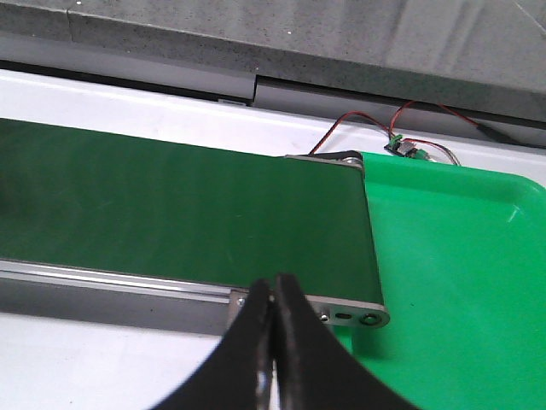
Which one is deeper in the image, the spot at pixel <358, 346> or the spot at pixel <527, 62>?
spot at pixel <527, 62>

Is the camera more than 0.3 metres away from the spot at pixel <357, 90>?
yes

Tell me the distance between the spot at pixel <527, 62> and the spot at pixel <408, 224>. (in meters) Digits only.
0.319

How far is the spot at pixel <357, 90> from the spot at pixel <91, 48> in meters? Digits only.
0.333

Give the depth of the spot at pixel <16, 331> relative to the camera. (in meters) Digits only.
0.316

Camera-to-spot at pixel <261, 342> range in meters? Digits only.
0.081

How far would I have to move to get from the spot at pixel <261, 342> to the spot at pixel <358, 346> in a straight line in meters? Digits only.
0.288

From this vantage point, how far off is the spot at pixel <408, 224> in meters? Digits only.
0.451

